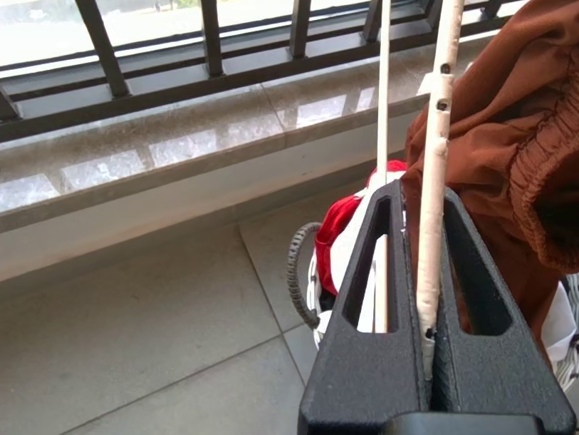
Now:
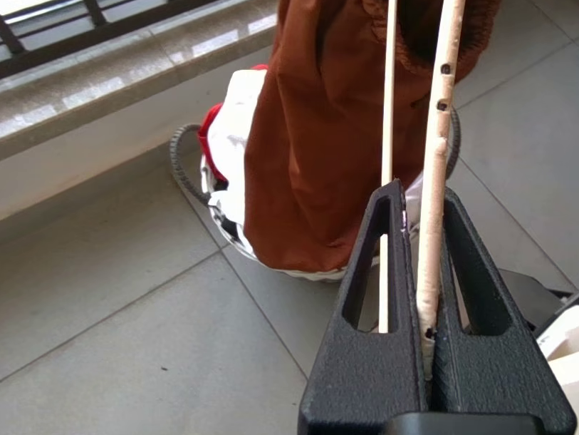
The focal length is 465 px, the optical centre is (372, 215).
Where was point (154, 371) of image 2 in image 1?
out of view
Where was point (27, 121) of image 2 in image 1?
[112, 174]
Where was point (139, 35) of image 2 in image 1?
[251, 88]
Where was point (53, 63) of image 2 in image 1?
[152, 108]
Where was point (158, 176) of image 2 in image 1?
[225, 233]
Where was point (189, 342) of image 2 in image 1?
out of view
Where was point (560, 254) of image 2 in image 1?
out of view
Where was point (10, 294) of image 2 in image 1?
[40, 351]
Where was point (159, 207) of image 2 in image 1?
[222, 272]
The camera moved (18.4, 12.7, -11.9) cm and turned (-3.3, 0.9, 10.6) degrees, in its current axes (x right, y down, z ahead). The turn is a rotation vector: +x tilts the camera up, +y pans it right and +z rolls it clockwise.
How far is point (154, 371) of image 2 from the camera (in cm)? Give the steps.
In image 1: out of view, so can't triangulate
Estimated depth ≈ 88.7 cm
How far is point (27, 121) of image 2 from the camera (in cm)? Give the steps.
In image 1: (112, 174)
Lens distortion: small
Corrected for the turn = (112, 174) rotated by (3.3, -0.9, -10.6) degrees = (96, 197)
Shift in y = 197 − 121 = 76 px
Pixels from centre = 197 − 215 = -18 px
Depth = (focal length × move down − pixels from centre × move ahead) / shift = (465 × 12.7 − (-18) × (-11.9)) / 76 = (5905.5 − 214.2) / 76 = 5691.3 / 76 = 74.9 cm
